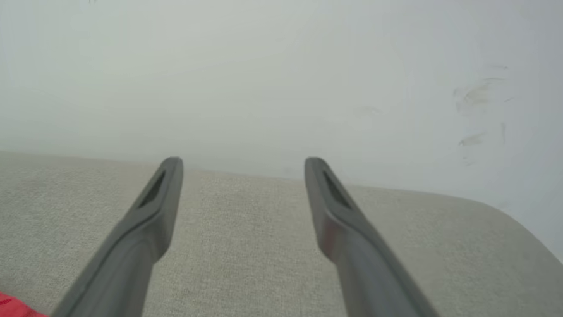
the spot at pixel (74,231) ↔ the spot at pixel (314,267) distance (millimetres): 268
the spot at pixel (14,167) depth (from camera) (millimetres): 441
the spot at pixel (9,104) depth estimate (millimetres): 642
depth reading for the spot at pixel (232,19) (millimetres): 553
camera range to the spot at pixel (452,64) (millimetres): 582
